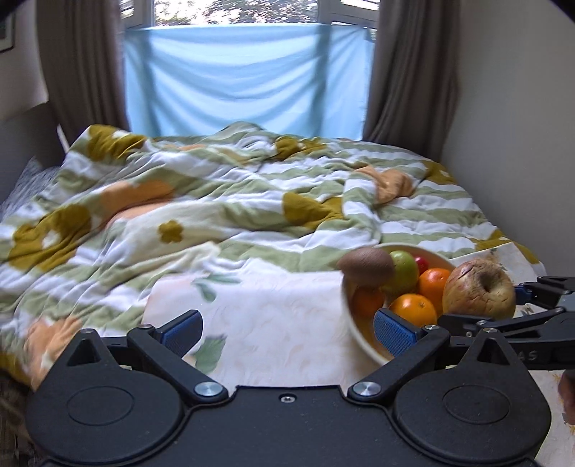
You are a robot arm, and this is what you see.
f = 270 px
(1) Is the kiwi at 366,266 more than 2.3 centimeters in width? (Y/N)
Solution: Y
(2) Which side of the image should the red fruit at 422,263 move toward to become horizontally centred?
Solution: left
